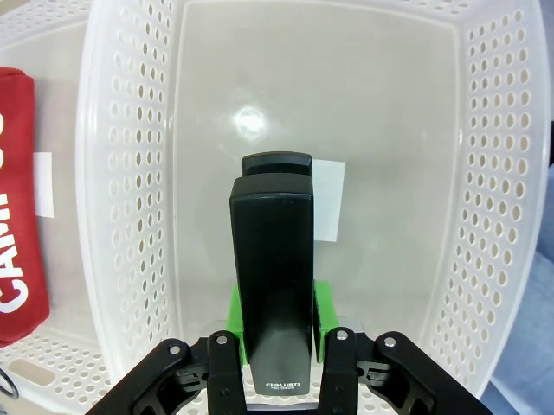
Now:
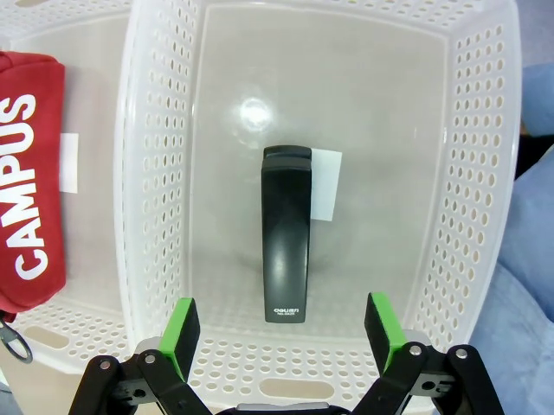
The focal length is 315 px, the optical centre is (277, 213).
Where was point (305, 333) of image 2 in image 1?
hidden
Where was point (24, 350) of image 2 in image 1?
[9, 386]
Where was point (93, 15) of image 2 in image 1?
[64, 22]
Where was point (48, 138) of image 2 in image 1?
[20, 159]
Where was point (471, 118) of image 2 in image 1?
[491, 117]
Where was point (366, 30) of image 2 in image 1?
[366, 21]
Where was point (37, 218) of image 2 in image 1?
[13, 246]
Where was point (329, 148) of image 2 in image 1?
[330, 157]
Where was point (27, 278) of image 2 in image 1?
[6, 311]
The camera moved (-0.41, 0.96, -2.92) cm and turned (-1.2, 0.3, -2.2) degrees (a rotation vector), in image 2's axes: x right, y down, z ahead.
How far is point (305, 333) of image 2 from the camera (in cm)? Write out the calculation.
Same point in image 1: hidden, so can't triangulate
Depth ≈ 24.7 cm
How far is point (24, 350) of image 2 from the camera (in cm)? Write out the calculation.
Same point in image 1: (9, 386)
Lens distortion: too large to triangulate
Depth ≈ 18.5 cm
